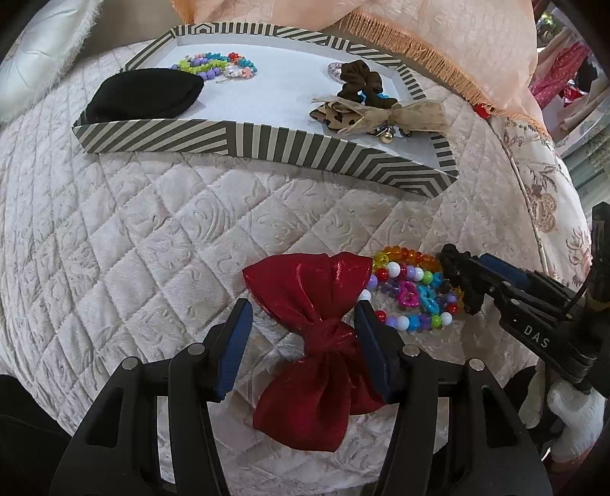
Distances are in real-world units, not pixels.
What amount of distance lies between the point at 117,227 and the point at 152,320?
0.225ft

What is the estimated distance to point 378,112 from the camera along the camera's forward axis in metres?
0.167

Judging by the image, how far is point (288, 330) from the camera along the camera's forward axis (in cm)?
12.2

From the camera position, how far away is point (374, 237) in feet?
0.522

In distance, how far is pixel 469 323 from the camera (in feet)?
0.497

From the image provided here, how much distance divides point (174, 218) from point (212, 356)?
0.320 ft

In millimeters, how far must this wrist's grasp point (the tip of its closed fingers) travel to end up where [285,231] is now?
50

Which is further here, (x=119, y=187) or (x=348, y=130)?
(x=348, y=130)

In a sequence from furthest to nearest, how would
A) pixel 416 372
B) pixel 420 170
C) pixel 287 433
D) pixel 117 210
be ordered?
pixel 420 170
pixel 117 210
pixel 287 433
pixel 416 372

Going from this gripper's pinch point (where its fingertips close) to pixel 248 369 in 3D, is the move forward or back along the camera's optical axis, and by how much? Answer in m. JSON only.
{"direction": "back", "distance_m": 0.018}

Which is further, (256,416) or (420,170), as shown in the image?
(420,170)

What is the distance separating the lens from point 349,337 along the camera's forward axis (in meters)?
0.106

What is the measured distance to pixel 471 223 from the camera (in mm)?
194

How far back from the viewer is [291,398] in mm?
92

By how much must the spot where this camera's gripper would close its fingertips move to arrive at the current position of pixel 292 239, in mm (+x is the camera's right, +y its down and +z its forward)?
(-6, -41, 15)

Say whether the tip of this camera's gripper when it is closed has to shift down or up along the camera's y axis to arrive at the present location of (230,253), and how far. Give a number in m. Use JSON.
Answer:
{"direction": "up", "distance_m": 0.033}

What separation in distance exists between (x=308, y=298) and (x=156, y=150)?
156 mm

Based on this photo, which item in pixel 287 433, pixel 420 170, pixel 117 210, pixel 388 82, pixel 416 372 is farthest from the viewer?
pixel 388 82

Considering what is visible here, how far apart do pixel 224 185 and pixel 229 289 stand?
7.1cm

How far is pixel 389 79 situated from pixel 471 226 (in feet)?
0.772

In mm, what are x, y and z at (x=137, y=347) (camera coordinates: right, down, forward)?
(-93, 55, 101)

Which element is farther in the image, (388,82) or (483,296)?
(388,82)

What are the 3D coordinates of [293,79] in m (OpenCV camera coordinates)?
(-0.009, -0.183, 0.205)

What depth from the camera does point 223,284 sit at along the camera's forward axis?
127 millimetres

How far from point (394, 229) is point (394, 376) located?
0.398 feet

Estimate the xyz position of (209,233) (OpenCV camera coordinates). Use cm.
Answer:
(-5.6, -1.0, 13.5)

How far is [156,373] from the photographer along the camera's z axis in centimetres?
6.5
